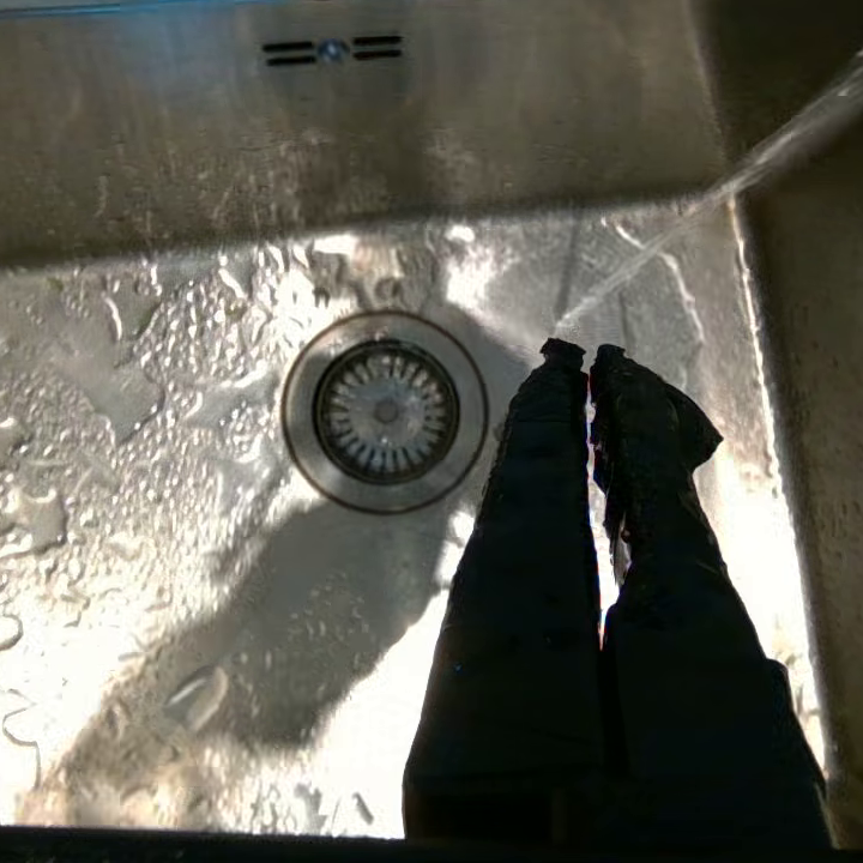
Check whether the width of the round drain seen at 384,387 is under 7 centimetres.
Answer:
No.
